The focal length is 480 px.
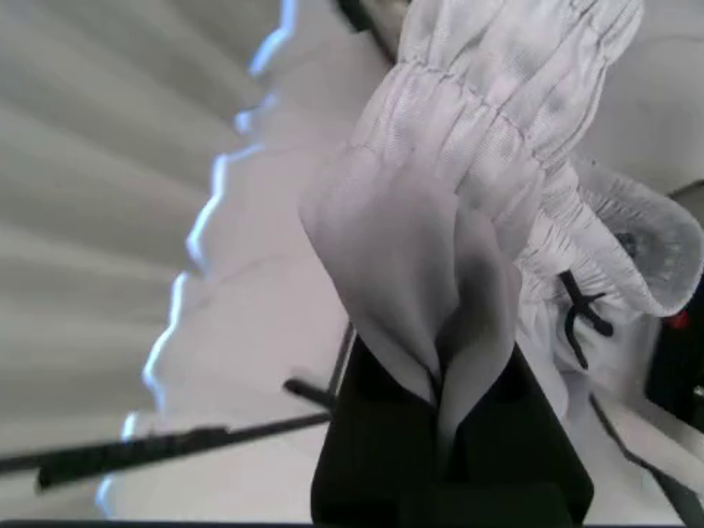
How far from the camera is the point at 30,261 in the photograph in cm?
108.8

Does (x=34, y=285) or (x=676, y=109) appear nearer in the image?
(x=676, y=109)

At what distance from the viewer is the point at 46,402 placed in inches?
46.75

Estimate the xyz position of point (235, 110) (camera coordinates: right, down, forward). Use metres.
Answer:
(-0.342, -0.455, 1.432)

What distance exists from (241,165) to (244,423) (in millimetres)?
756

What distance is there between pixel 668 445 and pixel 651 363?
12.3cm

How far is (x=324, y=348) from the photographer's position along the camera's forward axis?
1.22 m

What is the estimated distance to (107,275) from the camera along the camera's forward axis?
1256 mm

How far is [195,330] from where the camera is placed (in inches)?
55.88

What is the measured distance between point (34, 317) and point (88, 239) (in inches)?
8.35

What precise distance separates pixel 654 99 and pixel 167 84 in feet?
3.75

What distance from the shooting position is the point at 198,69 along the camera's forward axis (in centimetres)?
128.4

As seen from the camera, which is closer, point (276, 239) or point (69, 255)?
point (69, 255)

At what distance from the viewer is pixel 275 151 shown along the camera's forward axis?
4.697 feet

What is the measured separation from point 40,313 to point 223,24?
34.65 inches

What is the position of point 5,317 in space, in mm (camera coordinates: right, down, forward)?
(-757, 118, 1079)

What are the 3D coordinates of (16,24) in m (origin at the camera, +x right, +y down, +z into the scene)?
(-0.631, -0.454, 0.934)

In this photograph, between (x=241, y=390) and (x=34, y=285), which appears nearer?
(x=34, y=285)

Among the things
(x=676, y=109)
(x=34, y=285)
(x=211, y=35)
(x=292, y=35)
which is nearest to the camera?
(x=676, y=109)

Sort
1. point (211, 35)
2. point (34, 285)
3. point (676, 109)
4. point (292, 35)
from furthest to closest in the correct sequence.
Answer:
point (292, 35)
point (211, 35)
point (34, 285)
point (676, 109)

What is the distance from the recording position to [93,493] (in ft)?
4.66

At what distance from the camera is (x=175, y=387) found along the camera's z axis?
140.8 cm

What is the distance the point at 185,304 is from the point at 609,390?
1.17 m
